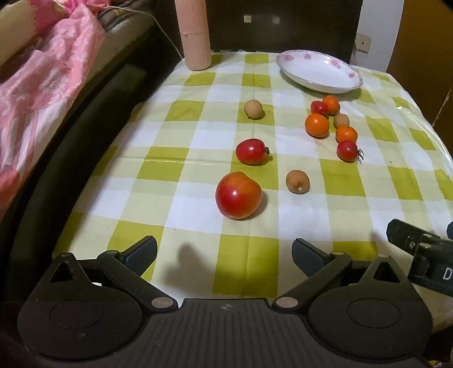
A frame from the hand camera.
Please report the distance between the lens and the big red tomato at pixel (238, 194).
about 18.7 cm
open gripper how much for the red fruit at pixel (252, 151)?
about 3.5 cm
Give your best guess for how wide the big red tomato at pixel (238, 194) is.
about 4.3 cm
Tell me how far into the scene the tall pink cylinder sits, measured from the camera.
about 29.0 cm
